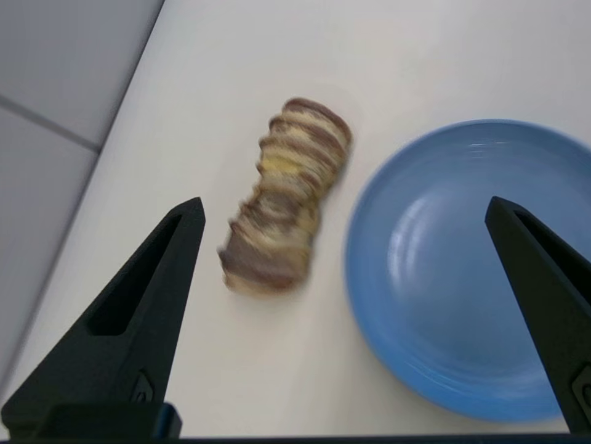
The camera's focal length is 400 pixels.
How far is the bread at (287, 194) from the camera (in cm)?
30.1
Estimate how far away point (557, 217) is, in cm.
28.3
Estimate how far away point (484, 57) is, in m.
0.32
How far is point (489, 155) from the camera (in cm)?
29.5
